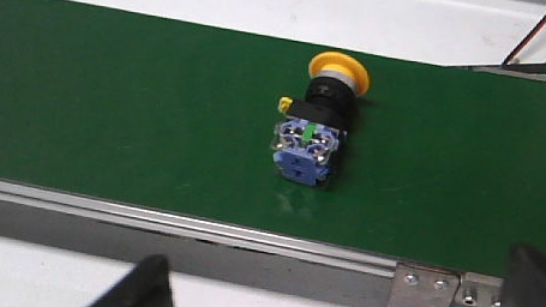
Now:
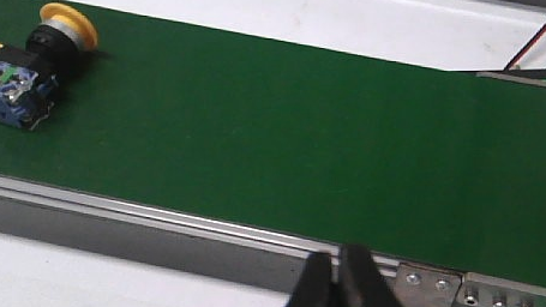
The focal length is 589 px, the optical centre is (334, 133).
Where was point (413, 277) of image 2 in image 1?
[411, 277]
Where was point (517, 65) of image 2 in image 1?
[516, 59]
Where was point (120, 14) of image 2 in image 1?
[112, 12]
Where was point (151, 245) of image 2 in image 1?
[146, 246]
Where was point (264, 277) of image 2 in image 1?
[261, 278]
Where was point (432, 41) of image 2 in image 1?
[430, 34]
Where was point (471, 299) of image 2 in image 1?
[469, 299]
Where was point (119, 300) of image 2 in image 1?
hidden
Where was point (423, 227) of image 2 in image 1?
[420, 227]
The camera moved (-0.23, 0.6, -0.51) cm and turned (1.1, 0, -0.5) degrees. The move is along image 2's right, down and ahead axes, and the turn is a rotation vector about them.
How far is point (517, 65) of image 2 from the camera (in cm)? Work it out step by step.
In image 1: (516, 59)
Lens distortion: small
Corrected for the turn = (516, 59) rotated by (-1.1, 0, 0.5) degrees = (516, 72)
Shift in y = 72 - 65 = 7 px, too small to triangulate
Depth by eye ~ 51.2 cm
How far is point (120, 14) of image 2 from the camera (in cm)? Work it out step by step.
In image 1: (112, 12)
Lens distortion: small
Corrected for the turn = (112, 12) rotated by (-1.1, 0, 0.5) degrees = (114, 22)
Shift in y = 22 - 14 = 8 px, too small to triangulate
Depth by eye ~ 41.6 cm
